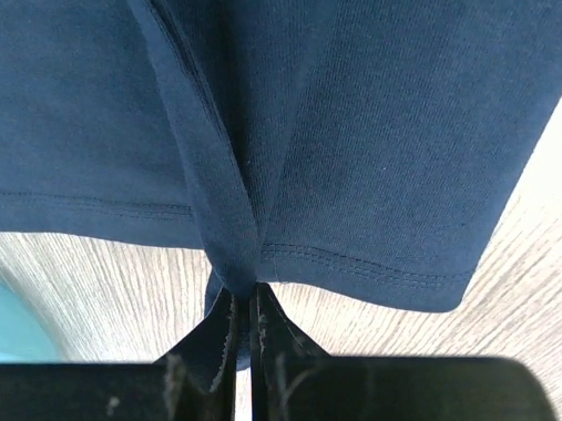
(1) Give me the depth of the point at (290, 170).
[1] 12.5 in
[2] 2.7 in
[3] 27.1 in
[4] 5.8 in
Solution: [4] 5.8 in
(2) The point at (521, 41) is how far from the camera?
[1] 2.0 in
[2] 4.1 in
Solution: [2] 4.1 in
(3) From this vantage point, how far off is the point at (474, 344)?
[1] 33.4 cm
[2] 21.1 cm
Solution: [2] 21.1 cm
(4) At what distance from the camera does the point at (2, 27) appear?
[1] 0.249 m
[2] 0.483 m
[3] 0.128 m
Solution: [3] 0.128 m
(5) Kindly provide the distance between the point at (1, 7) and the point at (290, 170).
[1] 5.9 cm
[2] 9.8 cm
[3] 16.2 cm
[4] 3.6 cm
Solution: [2] 9.8 cm
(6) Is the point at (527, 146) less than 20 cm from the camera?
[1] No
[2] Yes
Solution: [2] Yes
